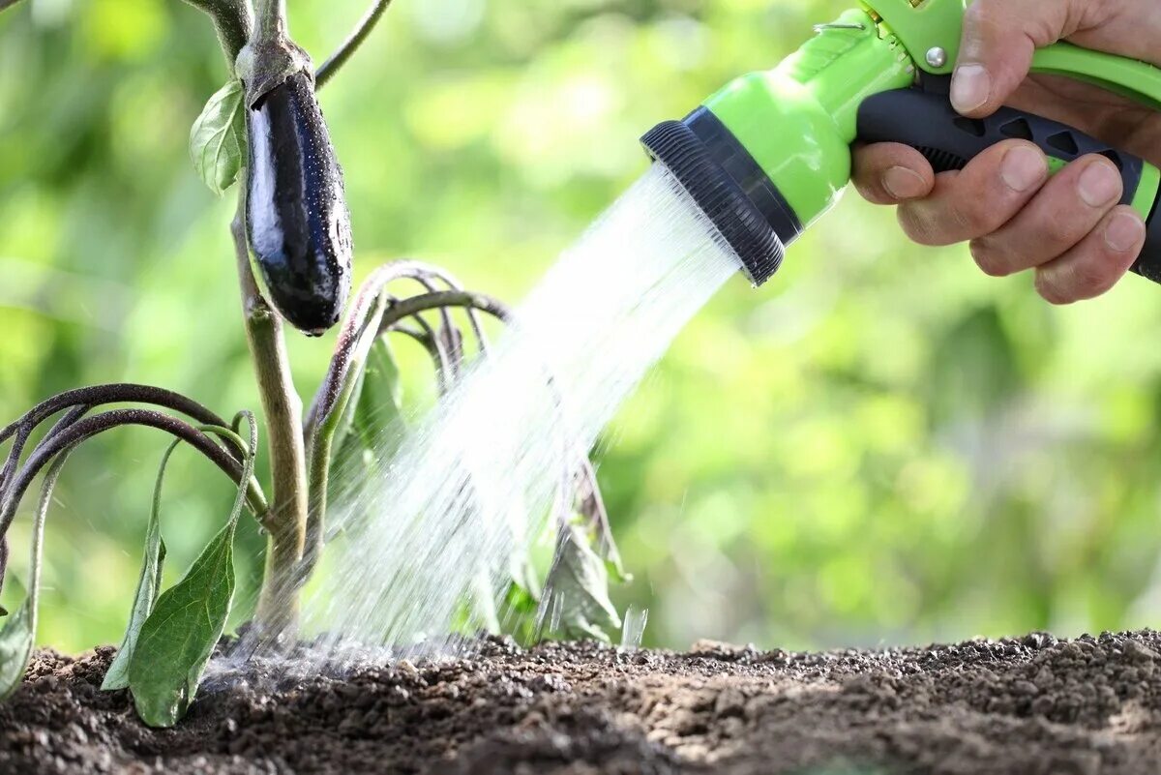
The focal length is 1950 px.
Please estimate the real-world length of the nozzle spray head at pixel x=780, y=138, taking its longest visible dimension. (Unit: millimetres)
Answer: 81 millimetres.
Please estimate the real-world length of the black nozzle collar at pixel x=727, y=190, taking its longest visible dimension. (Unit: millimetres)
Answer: 57 millimetres.
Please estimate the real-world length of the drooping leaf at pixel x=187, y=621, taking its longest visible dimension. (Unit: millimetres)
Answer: 96 millimetres.
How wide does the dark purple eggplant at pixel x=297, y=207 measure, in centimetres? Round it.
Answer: Just about 3 centimetres.
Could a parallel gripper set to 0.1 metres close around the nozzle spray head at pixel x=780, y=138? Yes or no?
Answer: Yes
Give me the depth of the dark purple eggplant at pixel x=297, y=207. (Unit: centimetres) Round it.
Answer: The depth is 55 centimetres.
